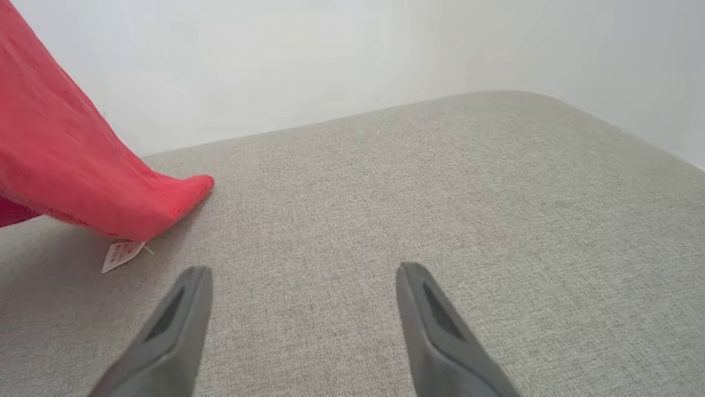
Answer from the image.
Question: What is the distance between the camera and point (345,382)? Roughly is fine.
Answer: 0.18 meters.

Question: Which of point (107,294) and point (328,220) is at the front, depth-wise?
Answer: Point (107,294).

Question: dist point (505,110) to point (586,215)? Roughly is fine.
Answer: 0.19 meters.

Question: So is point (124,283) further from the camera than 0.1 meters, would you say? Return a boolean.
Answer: True

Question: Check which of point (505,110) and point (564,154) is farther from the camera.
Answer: Point (505,110).

